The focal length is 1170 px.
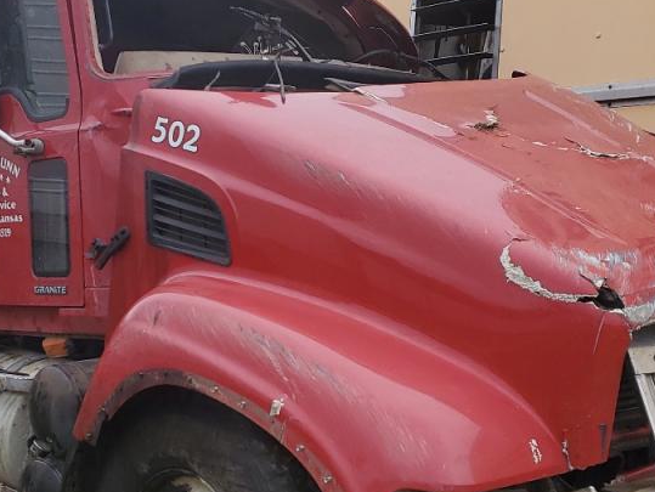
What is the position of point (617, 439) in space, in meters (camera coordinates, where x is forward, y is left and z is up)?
(3.25, -0.80, -0.53)

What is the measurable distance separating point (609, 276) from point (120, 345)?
1465 mm

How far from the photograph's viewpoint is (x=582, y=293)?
287 centimetres

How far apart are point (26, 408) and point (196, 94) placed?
4.59 ft

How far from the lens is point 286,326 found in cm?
316

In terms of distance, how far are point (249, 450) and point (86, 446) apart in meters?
0.79

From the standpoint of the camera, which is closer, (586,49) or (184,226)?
(184,226)

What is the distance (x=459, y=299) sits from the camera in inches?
118

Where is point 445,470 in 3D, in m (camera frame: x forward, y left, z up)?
(2.75, -0.28, -0.53)

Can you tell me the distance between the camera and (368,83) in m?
4.52

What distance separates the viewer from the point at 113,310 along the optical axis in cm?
414

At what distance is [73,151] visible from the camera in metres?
4.29

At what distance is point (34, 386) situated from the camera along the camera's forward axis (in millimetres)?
3993

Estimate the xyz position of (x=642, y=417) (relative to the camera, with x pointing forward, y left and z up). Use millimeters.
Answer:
(3348, -892, -487)

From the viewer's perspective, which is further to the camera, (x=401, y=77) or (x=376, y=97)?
(x=401, y=77)

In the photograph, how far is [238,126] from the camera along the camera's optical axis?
11.9 feet

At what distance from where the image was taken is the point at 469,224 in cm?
304

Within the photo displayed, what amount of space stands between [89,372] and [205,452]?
33.5 inches

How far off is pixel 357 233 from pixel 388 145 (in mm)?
346

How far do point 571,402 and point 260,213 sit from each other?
109 centimetres

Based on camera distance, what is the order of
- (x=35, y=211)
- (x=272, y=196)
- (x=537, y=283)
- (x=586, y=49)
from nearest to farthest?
1. (x=537, y=283)
2. (x=272, y=196)
3. (x=35, y=211)
4. (x=586, y=49)

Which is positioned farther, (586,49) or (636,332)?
(586,49)

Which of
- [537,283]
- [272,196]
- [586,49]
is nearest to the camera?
[537,283]
